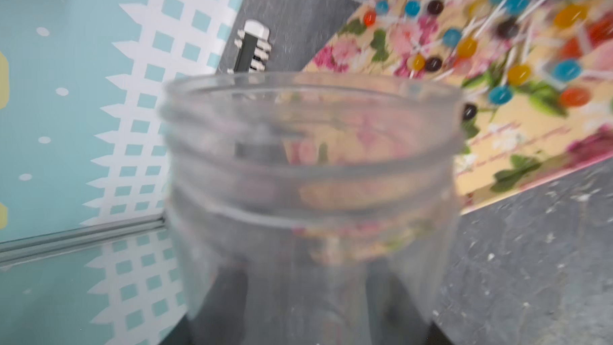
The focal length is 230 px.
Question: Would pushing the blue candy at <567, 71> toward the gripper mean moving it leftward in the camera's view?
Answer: Yes

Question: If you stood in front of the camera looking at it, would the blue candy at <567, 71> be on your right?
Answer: No

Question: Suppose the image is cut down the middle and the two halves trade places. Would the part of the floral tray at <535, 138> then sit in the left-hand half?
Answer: Yes

